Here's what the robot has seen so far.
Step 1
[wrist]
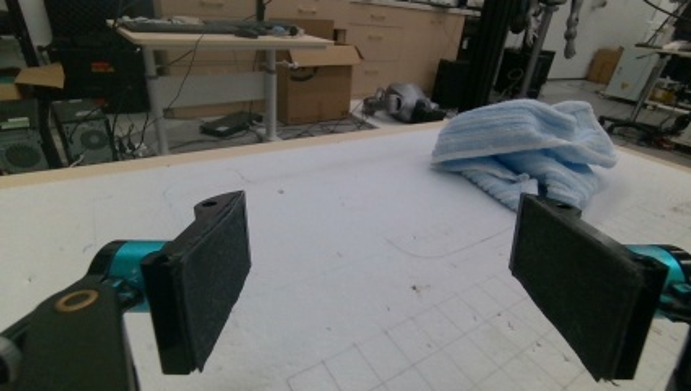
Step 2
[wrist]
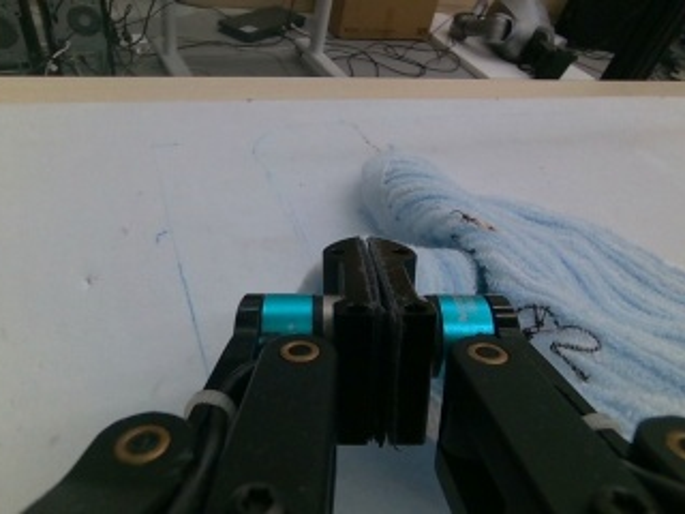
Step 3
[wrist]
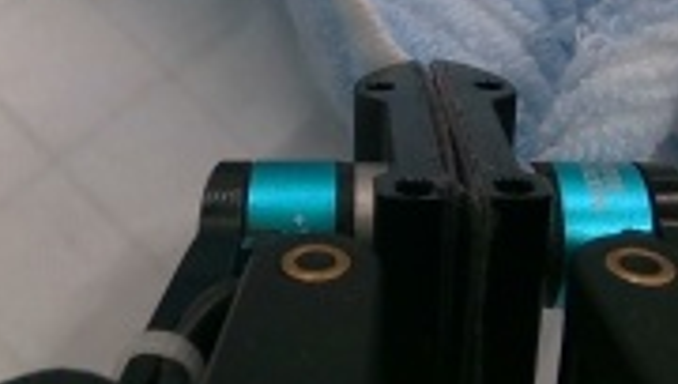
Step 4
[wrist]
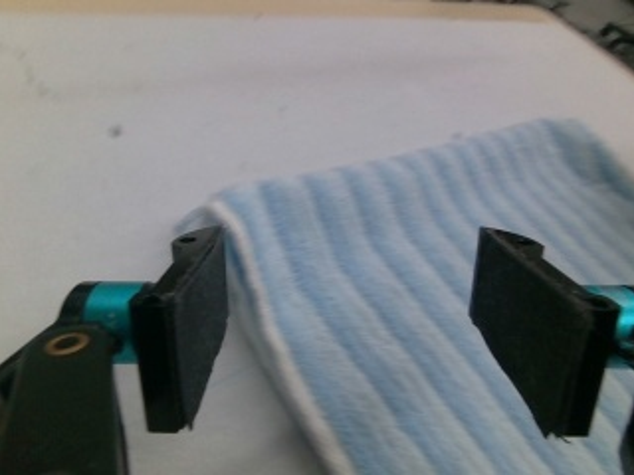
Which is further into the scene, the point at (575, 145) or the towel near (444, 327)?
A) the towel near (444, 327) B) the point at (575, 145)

B

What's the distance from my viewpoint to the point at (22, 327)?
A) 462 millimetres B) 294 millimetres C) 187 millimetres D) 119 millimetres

D

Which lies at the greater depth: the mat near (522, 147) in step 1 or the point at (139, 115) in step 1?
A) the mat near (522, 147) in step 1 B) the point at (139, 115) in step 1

B

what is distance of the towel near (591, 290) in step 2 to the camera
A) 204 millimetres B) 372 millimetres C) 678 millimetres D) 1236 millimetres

A

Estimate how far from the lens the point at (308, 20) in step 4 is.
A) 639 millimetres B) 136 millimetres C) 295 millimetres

C

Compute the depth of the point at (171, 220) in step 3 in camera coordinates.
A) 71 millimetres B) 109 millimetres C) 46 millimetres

B

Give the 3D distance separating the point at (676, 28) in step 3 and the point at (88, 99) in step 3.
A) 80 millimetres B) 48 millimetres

A

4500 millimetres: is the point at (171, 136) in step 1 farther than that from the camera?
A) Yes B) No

B

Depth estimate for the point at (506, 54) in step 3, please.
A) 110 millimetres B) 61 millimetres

A

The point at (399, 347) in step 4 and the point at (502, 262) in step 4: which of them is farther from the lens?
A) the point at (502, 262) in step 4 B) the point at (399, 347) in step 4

B

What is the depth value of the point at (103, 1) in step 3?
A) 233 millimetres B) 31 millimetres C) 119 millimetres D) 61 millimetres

C

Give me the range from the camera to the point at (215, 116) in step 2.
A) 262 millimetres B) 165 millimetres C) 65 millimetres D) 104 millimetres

A

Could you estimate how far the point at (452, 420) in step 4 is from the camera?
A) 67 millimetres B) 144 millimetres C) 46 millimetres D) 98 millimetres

B

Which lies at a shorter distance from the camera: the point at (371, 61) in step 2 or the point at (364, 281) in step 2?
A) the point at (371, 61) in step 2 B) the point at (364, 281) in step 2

B

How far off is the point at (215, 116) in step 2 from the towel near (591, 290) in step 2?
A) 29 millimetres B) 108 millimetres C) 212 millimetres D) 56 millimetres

C

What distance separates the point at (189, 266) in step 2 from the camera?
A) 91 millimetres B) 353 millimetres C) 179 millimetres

C

